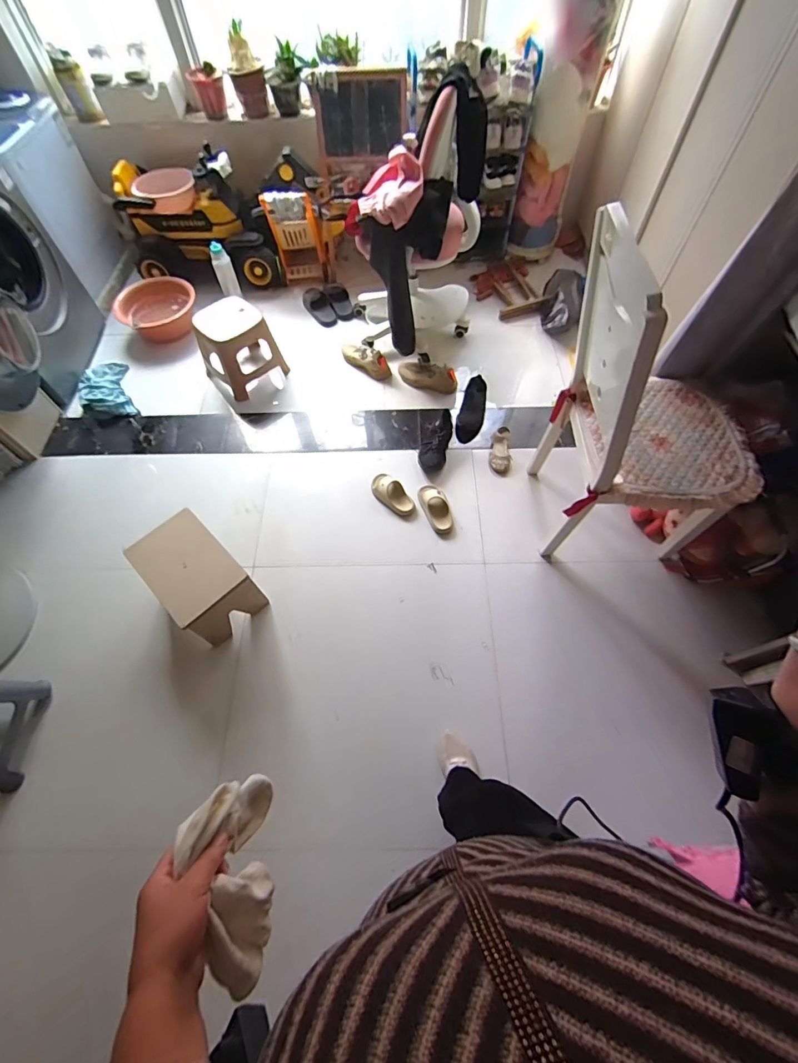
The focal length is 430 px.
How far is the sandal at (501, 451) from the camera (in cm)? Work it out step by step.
Edge pixels: (502, 426), (502, 476)
Physical size ≈ 19.0 cm
Apparent size = 476 - 426 = 50 px
Depth = focal length * physical size / apparent size = 430 * 19.0 / 50 = 163.4 cm
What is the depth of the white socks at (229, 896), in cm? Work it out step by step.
Edge pixels: (233, 780), (236, 1001)
Physical size ≈ 24.1 cm
Apparent size = sqrt((236 - 233)^2 + (1001 - 780)^2) = 221 px
Depth = focal length * physical size / apparent size = 430 * 24.1 / 221 = 46.9 cm
